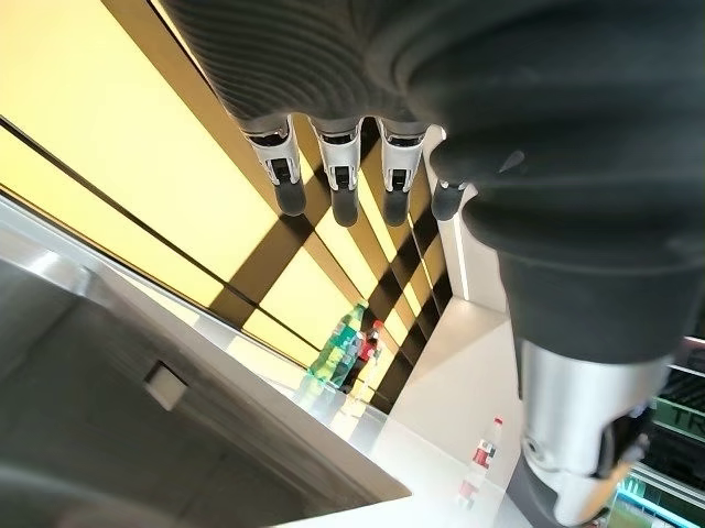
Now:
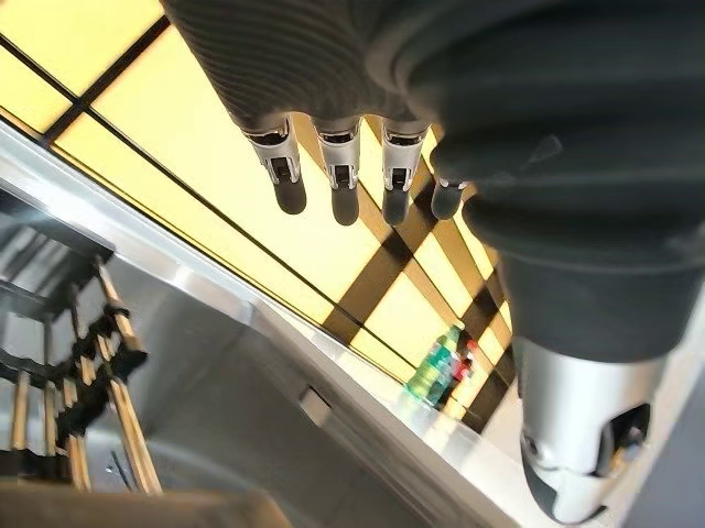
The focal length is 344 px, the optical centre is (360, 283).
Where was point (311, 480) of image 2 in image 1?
[154, 480]
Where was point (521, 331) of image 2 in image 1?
on the gripper
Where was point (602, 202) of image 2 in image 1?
on the gripper
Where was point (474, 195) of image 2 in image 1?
on the gripper
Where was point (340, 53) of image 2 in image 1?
on the gripper
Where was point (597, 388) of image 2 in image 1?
on the gripper
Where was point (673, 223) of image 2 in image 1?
on the gripper
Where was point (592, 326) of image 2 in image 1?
on the gripper
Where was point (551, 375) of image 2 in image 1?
on the gripper
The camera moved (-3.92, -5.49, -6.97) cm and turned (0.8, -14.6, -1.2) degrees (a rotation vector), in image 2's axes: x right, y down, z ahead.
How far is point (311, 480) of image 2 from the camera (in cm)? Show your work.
In image 1: (154, 480)
Lens distortion: small
Without the rotation = (154, 480) rotated by (-0.8, 14.6, 1.2) degrees = (255, 462)
Parallax in x = 255 − 311 = -56 px
Pixels from centre = 255 − 360 = -105 px
Depth = (focal length × move right − pixels from centre × move ahead) ÷ parallax = (344 × (-3.92) − (-105) × (-6.97)) ÷ (-56) = (-1348.48 − 731.85) ÷ (-56) = -2080.33 ÷ (-56) = 37.1 cm
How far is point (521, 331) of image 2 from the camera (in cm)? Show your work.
In image 1: it moves with the camera, so can't triangulate
Depth by eye ≈ 8.3 cm
